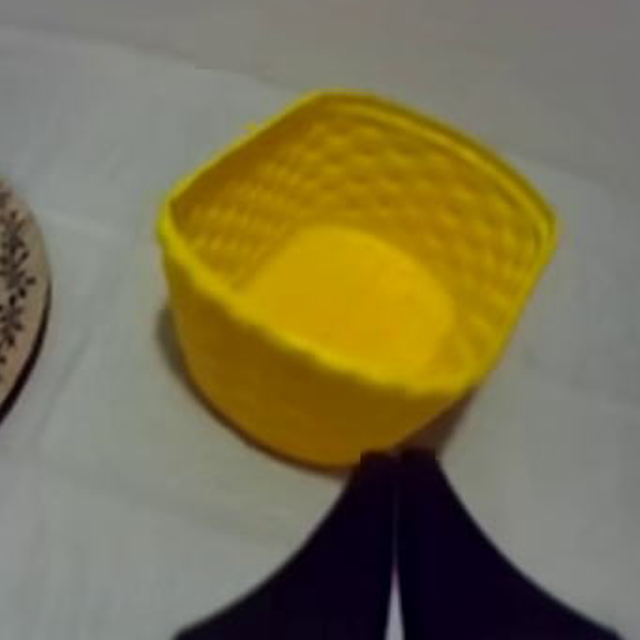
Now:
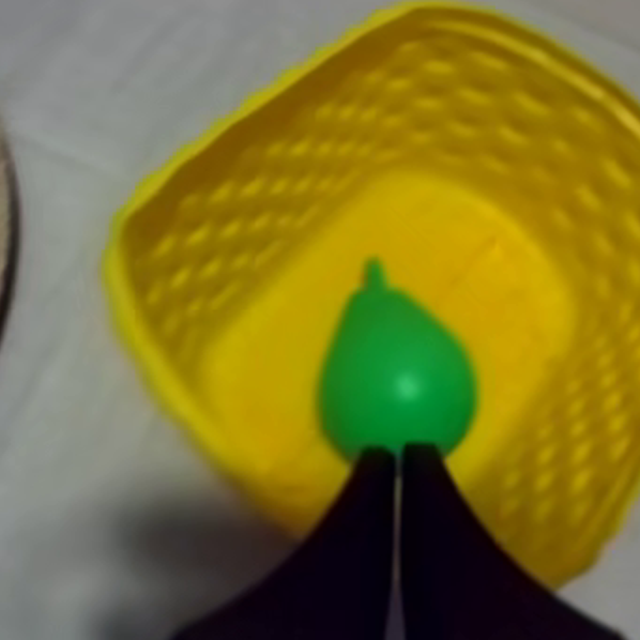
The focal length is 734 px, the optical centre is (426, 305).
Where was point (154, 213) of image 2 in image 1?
[180, 208]
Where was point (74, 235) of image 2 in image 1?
[90, 275]
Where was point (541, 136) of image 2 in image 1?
[410, 181]
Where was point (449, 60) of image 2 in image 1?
[344, 135]
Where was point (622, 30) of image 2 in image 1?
[461, 127]
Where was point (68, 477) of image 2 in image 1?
[104, 428]
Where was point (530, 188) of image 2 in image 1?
[408, 223]
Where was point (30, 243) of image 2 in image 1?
[58, 280]
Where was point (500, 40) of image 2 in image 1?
[375, 116]
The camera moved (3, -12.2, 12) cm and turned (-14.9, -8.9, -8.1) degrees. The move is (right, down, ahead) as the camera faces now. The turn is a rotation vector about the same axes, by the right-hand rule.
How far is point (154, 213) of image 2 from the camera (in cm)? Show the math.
Same point in image 1: (180, 208)
Lens distortion: too large to triangulate
Depth: about 21.7 cm
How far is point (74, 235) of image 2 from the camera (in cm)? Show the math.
Same point in image 1: (90, 275)
Lens distortion: too large to triangulate
Depth: about 30.5 cm
